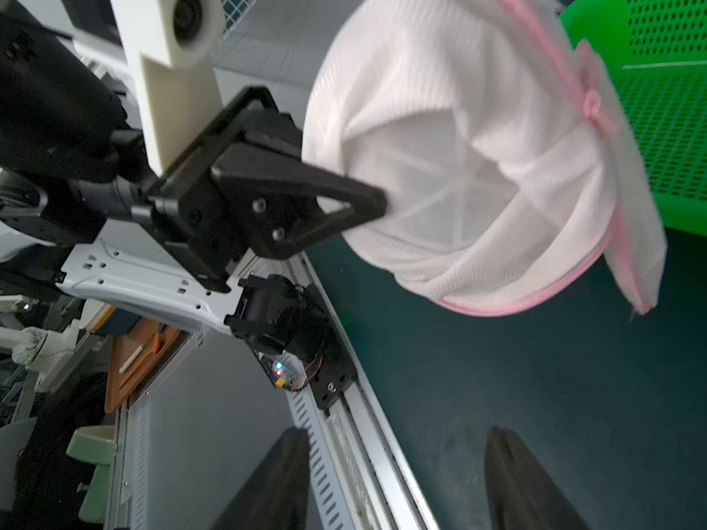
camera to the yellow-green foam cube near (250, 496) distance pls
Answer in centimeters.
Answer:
not in the image
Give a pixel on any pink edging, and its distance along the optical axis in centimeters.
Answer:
(590, 105), 13.4 cm
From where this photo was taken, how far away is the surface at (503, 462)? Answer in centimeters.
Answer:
roughly 8.2 cm
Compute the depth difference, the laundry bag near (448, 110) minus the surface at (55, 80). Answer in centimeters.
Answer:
roughly -7.0 cm
